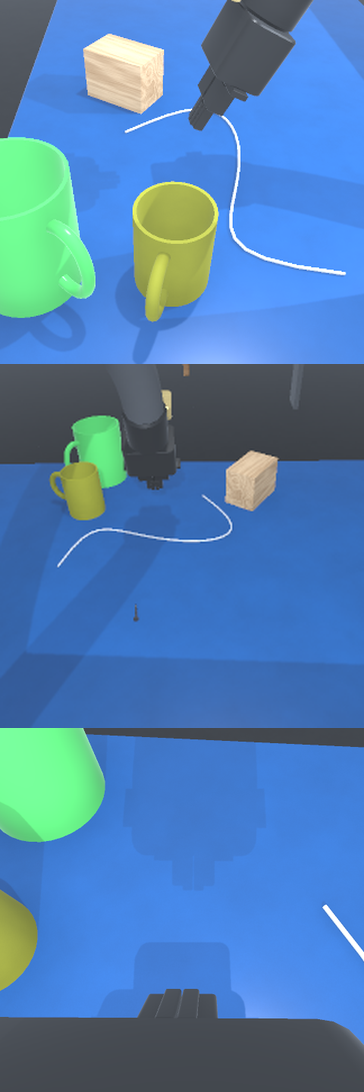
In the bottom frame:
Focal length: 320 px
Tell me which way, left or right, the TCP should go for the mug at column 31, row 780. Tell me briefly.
Left, judging by the image.

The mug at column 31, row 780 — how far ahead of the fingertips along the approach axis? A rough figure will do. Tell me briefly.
7 centimeters.

